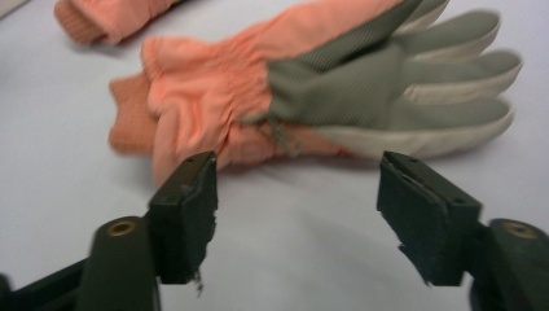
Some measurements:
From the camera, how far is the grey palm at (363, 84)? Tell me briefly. The grey palm at (363, 84) sits about 14.3 cm away.
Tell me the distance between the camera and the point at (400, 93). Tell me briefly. It's 15.2 cm away.
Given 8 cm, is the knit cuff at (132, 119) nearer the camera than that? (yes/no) no
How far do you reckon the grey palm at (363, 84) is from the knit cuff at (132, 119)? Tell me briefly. They're about 11.8 cm apart.
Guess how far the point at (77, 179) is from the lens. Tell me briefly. Maybe 17.6 cm.
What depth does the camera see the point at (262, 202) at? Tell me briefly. Somewhere near 15.9 cm.
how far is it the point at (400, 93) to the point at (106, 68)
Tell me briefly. Estimated: 22.2 cm.
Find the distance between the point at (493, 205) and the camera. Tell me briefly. The point at (493, 205) sits about 14.9 cm away.
